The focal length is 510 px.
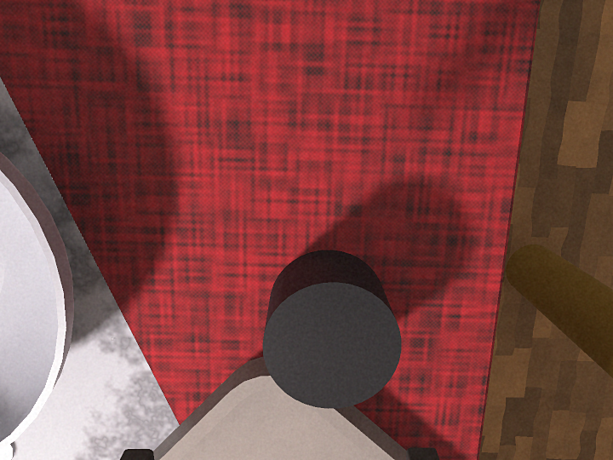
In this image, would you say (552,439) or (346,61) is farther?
(552,439)

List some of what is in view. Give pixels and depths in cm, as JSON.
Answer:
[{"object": "cylinder", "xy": [330, 330], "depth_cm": 20.5}]

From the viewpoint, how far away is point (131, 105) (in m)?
0.23

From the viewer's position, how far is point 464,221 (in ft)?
0.78

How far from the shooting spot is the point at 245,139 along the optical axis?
0.750 ft

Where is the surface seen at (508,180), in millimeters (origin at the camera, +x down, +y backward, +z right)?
(-23, -234, 92)

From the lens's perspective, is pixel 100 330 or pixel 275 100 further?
pixel 100 330

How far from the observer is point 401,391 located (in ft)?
0.86

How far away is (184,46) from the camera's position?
8.60 inches

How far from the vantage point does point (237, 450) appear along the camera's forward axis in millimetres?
266

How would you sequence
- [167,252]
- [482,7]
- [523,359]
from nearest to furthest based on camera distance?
[482,7] < [167,252] < [523,359]

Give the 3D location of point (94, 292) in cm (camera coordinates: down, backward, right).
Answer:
(3.0, -24.7, -10.2)

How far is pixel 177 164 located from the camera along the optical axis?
0.759 feet

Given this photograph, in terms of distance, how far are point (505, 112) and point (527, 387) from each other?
34.99 inches

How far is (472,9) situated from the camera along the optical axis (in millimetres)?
216

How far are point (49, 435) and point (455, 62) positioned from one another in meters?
0.27

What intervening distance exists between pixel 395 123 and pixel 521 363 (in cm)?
87.0

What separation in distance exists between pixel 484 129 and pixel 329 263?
0.09 metres
